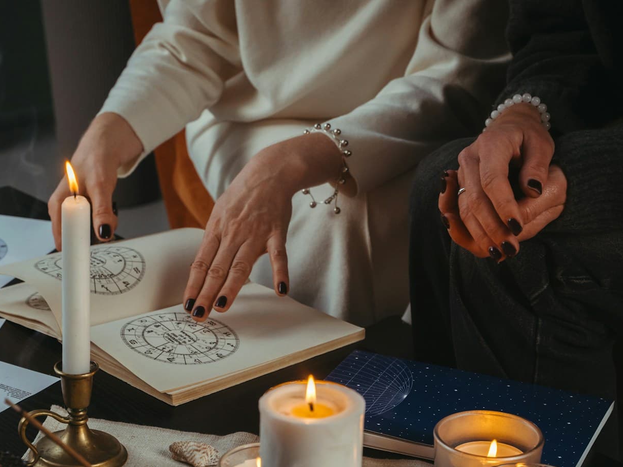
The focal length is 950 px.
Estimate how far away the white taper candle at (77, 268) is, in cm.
69.4
